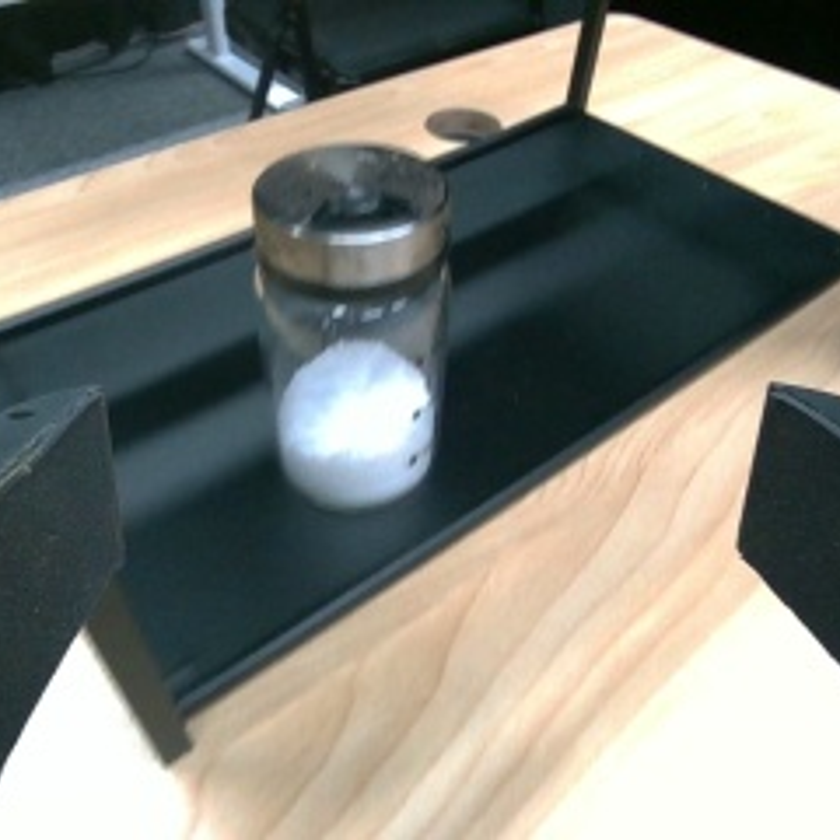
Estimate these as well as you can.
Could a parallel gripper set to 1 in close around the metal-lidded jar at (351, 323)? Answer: No
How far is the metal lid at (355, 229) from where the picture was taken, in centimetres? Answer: 19.7 cm
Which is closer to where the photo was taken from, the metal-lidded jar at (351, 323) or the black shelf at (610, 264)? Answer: The metal-lidded jar
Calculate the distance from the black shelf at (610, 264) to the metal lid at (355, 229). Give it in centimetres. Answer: 21.6 cm
